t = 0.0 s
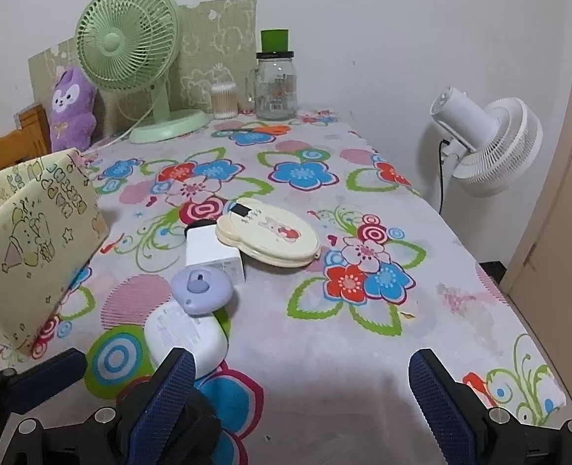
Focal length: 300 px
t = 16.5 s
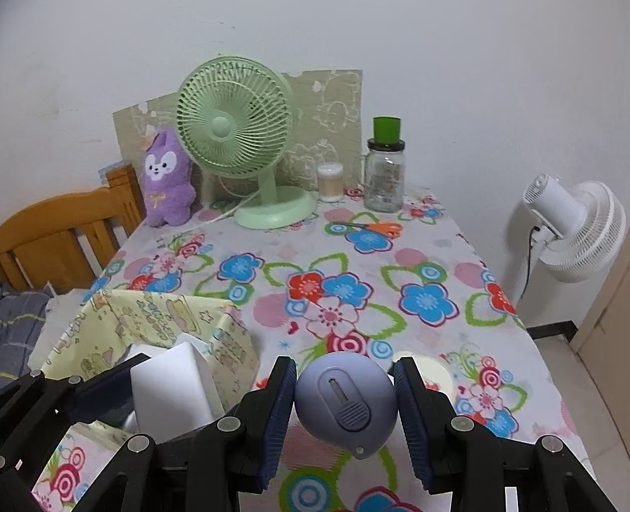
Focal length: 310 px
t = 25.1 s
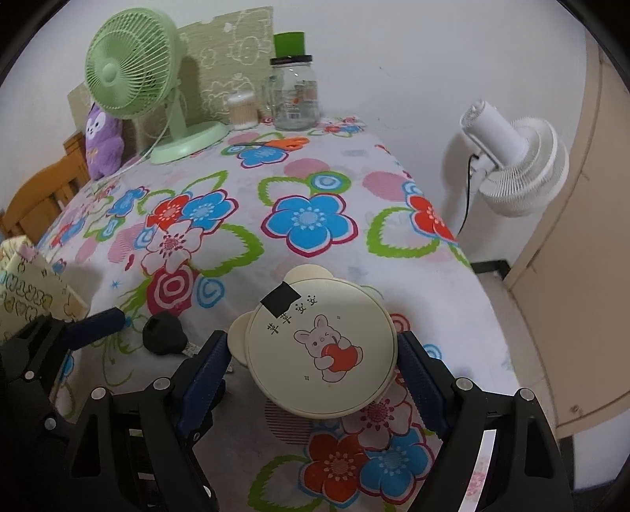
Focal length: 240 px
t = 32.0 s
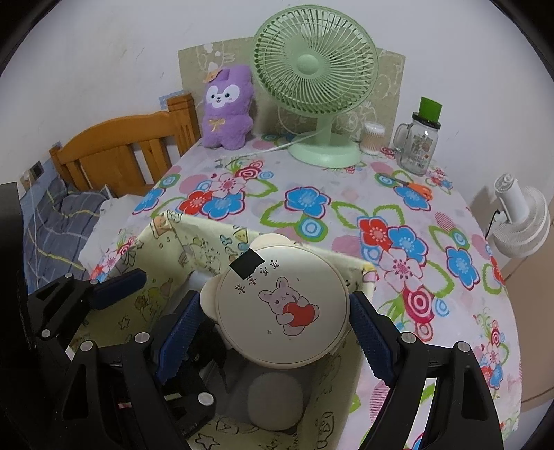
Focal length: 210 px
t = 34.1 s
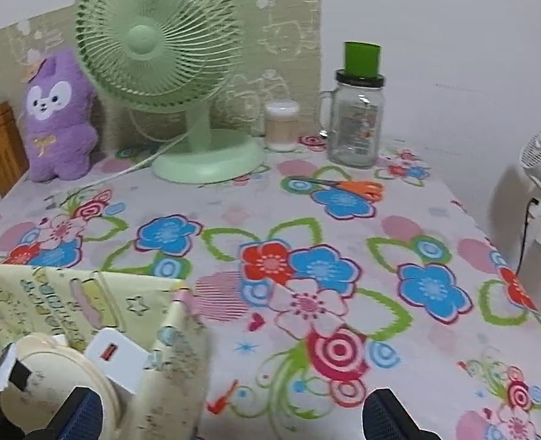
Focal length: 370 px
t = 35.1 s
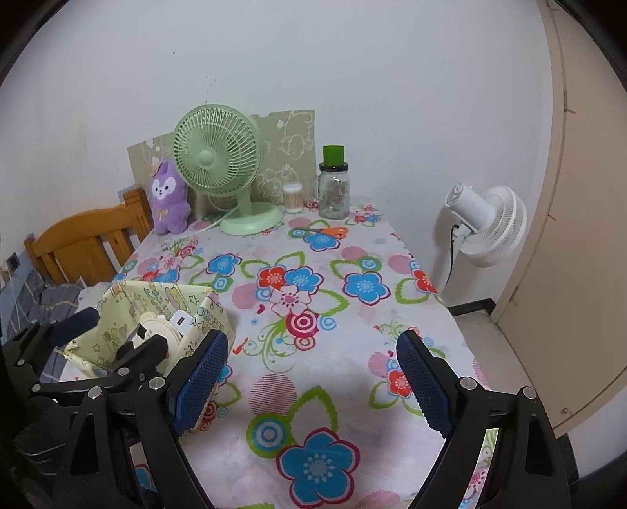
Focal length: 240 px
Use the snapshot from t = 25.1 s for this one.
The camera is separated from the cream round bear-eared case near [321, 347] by 10.8cm.
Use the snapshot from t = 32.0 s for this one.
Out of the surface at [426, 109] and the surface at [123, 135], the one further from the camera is the surface at [123, 135].
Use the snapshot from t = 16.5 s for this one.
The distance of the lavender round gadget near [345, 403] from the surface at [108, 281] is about 56.3cm.
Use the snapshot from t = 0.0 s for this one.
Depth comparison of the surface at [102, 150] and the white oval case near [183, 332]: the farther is the surface at [102, 150].
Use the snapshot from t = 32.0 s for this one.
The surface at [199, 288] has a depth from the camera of 23.0cm.
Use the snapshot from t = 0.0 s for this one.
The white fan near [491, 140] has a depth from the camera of 56.1cm.
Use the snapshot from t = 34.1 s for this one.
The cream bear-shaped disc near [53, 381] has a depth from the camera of 16.7cm.
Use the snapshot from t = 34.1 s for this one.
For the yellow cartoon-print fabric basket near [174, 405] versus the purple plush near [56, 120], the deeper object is the purple plush.
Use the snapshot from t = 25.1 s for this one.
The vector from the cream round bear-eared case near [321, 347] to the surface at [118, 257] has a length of 23.2cm.
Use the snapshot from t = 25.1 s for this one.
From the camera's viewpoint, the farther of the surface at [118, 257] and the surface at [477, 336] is the surface at [118, 257].
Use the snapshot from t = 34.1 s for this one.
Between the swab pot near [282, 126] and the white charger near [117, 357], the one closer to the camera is the white charger.
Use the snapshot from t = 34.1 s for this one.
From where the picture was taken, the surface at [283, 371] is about 26.1cm away.
